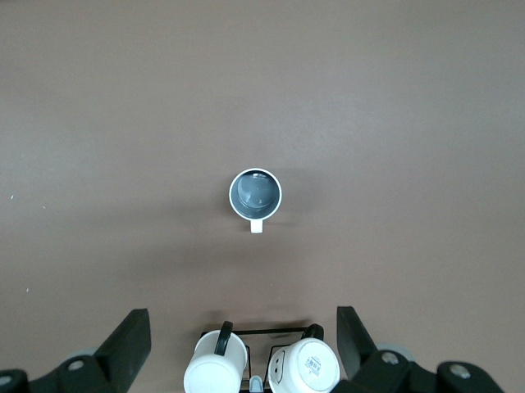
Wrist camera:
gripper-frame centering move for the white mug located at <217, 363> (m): left: 0.06; down: 0.22
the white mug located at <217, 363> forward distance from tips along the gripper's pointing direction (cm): 28
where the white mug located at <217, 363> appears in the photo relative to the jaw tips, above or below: below
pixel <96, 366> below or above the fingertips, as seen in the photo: below
